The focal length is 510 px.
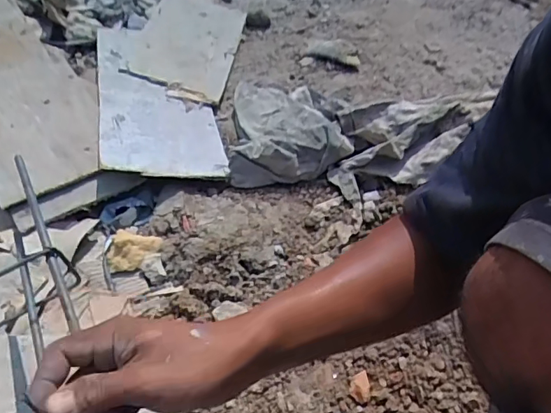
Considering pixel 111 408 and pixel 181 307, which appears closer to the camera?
pixel 111 408

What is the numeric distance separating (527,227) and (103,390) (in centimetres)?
24.5

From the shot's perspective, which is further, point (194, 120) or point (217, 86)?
point (217, 86)

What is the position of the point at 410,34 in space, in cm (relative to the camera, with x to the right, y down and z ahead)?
(29.8, -38.1, 112.5)

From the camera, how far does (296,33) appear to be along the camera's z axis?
1148mm

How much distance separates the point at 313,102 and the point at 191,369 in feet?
2.297

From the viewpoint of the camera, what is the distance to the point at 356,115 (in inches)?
32.63

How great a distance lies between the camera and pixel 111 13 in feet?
3.296

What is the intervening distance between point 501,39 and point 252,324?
1.047 meters

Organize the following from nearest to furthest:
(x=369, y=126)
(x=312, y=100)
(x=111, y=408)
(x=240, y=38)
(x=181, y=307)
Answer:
(x=111, y=408) < (x=181, y=307) < (x=369, y=126) < (x=312, y=100) < (x=240, y=38)

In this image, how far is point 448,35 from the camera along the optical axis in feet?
3.720

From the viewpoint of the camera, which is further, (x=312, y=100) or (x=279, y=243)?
(x=312, y=100)

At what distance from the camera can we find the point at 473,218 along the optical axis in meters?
0.329

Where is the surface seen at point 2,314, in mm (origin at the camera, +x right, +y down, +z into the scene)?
(-332, 132, 616)

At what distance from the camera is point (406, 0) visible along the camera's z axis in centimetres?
126.1

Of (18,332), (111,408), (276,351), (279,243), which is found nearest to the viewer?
(111,408)

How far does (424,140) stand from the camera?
31.31 inches

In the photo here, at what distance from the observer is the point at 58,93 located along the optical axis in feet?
2.645

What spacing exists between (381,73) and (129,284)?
2.127 feet

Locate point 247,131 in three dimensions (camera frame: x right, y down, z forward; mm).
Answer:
(-47, -125, 846)

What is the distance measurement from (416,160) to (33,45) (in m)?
0.647

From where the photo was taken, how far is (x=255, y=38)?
113.7 centimetres

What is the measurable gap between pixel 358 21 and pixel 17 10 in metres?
0.717
